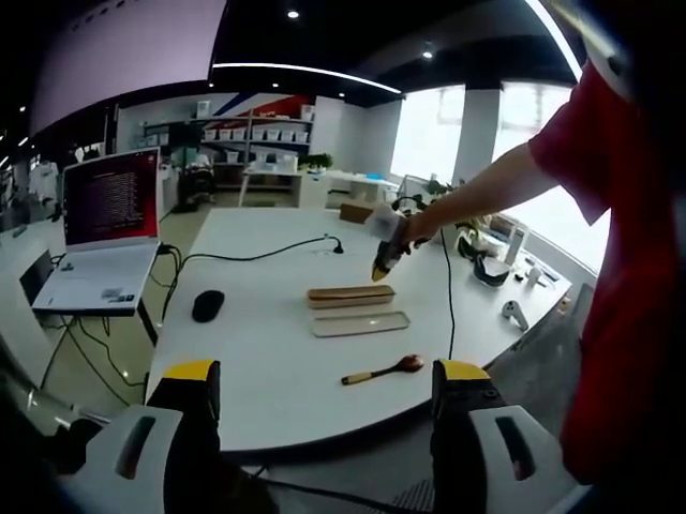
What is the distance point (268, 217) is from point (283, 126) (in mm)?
5218

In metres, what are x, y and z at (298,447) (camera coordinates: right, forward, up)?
(-0.052, 0.243, -0.275)

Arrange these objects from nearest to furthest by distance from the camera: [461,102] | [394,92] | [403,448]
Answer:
[403,448]
[461,102]
[394,92]

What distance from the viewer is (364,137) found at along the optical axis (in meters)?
5.576

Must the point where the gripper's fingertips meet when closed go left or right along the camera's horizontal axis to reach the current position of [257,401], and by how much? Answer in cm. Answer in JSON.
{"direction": "left", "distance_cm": 12.0}

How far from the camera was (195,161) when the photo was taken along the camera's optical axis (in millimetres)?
3744

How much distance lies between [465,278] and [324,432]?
0.776 metres

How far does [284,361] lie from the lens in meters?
0.382

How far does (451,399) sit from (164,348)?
0.479 m

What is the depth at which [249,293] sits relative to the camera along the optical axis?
54.2 centimetres

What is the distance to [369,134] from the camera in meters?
5.362

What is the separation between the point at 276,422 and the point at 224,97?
6.673m

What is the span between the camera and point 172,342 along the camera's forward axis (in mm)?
351

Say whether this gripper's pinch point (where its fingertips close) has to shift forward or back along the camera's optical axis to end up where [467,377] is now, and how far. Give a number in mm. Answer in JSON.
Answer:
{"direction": "back", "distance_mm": 42}

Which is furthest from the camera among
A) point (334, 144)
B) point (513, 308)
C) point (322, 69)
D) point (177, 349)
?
point (334, 144)

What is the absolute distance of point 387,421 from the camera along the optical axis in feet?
0.975

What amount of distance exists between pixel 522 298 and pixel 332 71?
4.612 m

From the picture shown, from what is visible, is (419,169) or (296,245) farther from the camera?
(419,169)

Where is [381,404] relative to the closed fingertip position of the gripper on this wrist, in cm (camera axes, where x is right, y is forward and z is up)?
(8.2, 19.8, -19.6)

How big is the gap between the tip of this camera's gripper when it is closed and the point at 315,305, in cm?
41.8

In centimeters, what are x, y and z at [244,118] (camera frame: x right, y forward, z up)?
(-230.3, 469.3, 363.0)

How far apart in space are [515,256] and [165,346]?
5.171 feet

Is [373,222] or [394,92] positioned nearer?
[373,222]

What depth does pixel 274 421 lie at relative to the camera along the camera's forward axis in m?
0.271

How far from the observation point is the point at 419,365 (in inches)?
15.44

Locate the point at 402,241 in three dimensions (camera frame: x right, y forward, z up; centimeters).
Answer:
(14.9, 48.1, 3.9)

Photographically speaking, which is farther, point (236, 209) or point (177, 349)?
point (236, 209)
